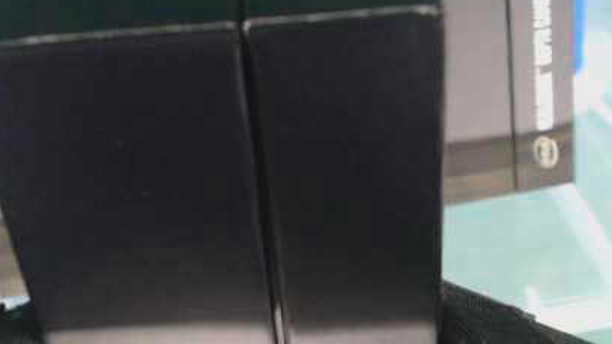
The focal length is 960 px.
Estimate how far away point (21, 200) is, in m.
0.111
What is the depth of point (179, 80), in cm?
10.2
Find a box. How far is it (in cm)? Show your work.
Position in the image: (232, 287)
Edges: (15, 250), (441, 250)
Size in pixels = 441 − 15 = 426 px
Actual size ≈ 5.2 cm
Distance = focal length × actual size / size in pixels = 960 × 5.2 / 426 = 11.7 cm
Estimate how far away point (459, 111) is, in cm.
31.4
